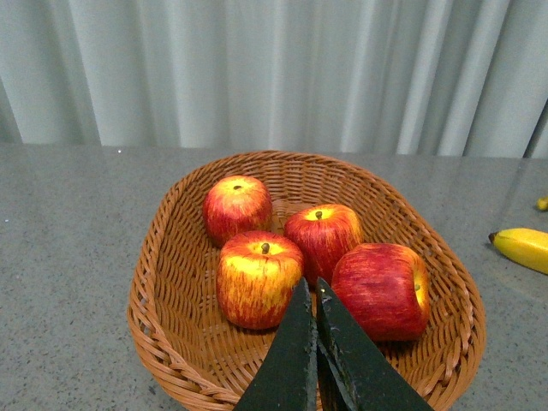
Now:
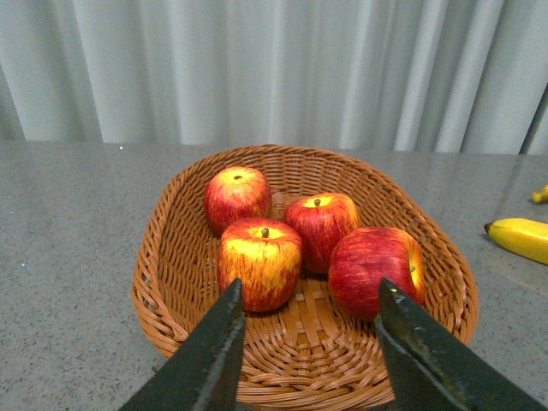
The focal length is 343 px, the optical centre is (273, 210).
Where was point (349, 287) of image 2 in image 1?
[352, 307]
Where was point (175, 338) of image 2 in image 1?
[172, 366]
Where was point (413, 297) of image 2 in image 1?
[419, 319]
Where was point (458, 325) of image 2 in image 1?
[465, 351]
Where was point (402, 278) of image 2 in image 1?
[406, 300]
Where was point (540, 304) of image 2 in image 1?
[547, 319]
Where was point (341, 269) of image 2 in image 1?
[343, 288]
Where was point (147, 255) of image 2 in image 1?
[144, 272]
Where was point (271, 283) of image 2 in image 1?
[271, 302]
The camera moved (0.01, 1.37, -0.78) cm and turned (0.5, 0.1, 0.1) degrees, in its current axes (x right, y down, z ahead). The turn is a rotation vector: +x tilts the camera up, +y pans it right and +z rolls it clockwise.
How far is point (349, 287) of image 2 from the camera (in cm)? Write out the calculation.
Same point in image 1: (352, 307)
Lens distortion: small
With the camera's turn undone = (352, 307) rotated by (-0.5, -0.1, -0.1) degrees = (352, 310)
Shift in y = 310 − 287 = 23 px
Pixels from centre = 310 − 210 = 100 px
Depth = (focal length × move down − pixels from centre × move ahead) / shift = (343 × 1.37 − 100 × (-0.78)) / 23 = (469.91 − (-78)) / 23 = 547.91 / 23 = 23.8 cm
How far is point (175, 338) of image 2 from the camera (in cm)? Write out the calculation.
Same point in image 1: (172, 366)
Lens distortion: small
With the camera's turn undone = (172, 366) rotated by (-0.5, -0.1, -0.1) degrees = (171, 370)
Shift in y = 370 − 338 = 32 px
Pixels from centre = 370 − 210 = 160 px
Depth = (focal length × move down − pixels from centre × move ahead) / shift = (343 × 1.37 − 160 × (-0.78)) / 32 = (469.91 − (-124.8)) / 32 = 594.71 / 32 = 18.6 cm
